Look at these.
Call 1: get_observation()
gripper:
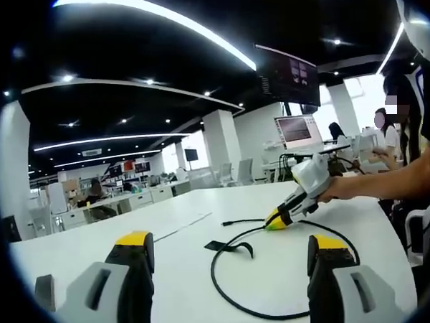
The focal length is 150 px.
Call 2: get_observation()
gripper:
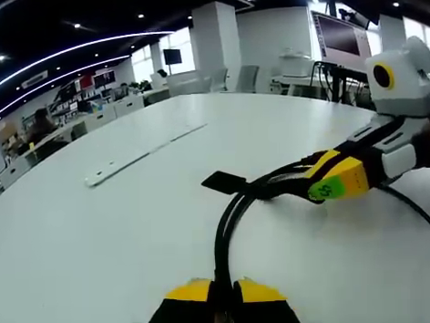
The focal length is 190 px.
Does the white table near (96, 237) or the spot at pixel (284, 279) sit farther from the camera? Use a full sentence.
Between the white table near (96, 237) and the spot at pixel (284, 279), the greater distance from the camera belongs to the white table near (96, 237).
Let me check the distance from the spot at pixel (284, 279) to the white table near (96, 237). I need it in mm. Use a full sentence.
The distance from the spot at pixel (284, 279) to the white table near (96, 237) is 189 mm.
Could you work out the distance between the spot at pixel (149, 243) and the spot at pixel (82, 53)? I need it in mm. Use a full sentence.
The Euclidean distance from the spot at pixel (149, 243) to the spot at pixel (82, 53) measures 6399 mm.
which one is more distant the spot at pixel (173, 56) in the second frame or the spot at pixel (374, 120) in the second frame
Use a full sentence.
Between the spot at pixel (173, 56) in the second frame and the spot at pixel (374, 120) in the second frame, the object deeper in the scene is the spot at pixel (173, 56) in the second frame.
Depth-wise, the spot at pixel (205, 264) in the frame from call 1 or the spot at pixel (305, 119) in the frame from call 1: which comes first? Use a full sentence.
Between the spot at pixel (205, 264) in the frame from call 1 and the spot at pixel (305, 119) in the frame from call 1, the one closer to the camera is the spot at pixel (205, 264) in the frame from call 1.
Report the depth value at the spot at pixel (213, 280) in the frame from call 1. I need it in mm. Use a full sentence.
Looking through the camera, the spot at pixel (213, 280) in the frame from call 1 is about 191 mm away.
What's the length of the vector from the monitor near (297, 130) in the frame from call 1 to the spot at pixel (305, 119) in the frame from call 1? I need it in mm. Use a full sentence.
Between the monitor near (297, 130) in the frame from call 1 and the spot at pixel (305, 119) in the frame from call 1, the distance is 138 mm.
